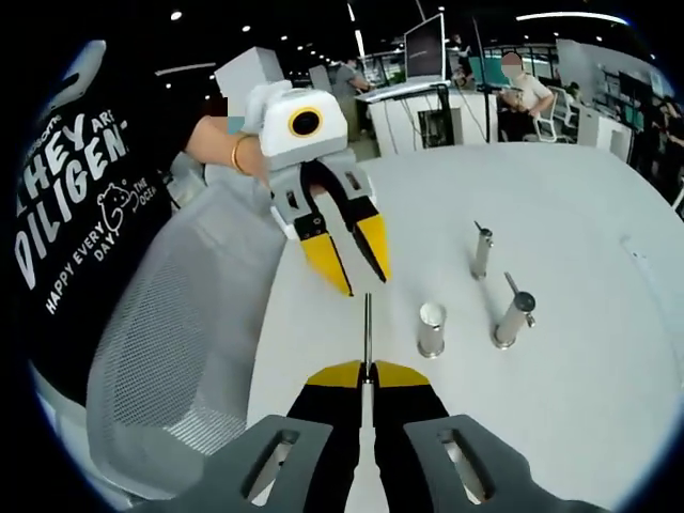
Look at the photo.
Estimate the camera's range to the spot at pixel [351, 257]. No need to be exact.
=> about 0.30 m
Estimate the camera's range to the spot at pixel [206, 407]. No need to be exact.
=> about 0.20 m
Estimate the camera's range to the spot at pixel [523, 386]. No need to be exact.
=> about 0.13 m
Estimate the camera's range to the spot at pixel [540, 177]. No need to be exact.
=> about 0.33 m
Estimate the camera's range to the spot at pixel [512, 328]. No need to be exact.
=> about 0.14 m
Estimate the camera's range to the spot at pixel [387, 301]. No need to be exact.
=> about 0.24 m
